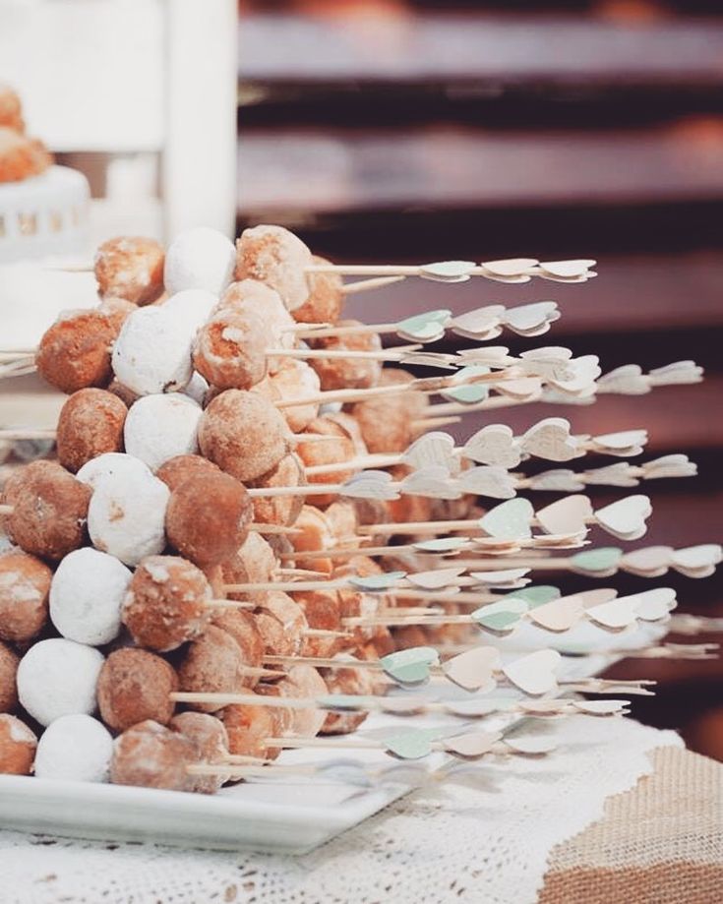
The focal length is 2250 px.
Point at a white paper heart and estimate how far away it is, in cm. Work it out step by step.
Location: (534, 672)
Opposite edges: (509, 679), (559, 664)
Span in the image = sqrt((559 - 509)**2 + (679 - 664)**2) = 52 px
Physical span ~ 2.0 cm
Distance from the camera = focal length * physical span / span in the image = 2250 * 2.0 / 52 = 86.5 cm
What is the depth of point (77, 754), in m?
0.833
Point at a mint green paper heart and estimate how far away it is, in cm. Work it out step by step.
Location: (509, 519)
Opposite edges: (481, 527), (534, 512)
Span in the image = sqrt((534 - 481)**2 + (527 - 512)**2) = 55 px
Physical span ~ 2.2 cm
Distance from the camera = focal length * physical span / span in the image = 2250 * 2.2 / 55 = 90.0 cm
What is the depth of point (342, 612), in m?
0.960
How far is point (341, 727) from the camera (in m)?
0.937
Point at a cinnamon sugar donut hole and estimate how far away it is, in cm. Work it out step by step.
Location: (209, 518)
Opposite edges: (191, 561), (227, 474)
Span in the image = sqrt((227 - 191)**2 + (561 - 474)**2) = 94 px
Physical span ~ 3.5 cm
Distance from the camera = focal length * physical span / span in the image = 2250 * 3.5 / 94 = 83.8 cm
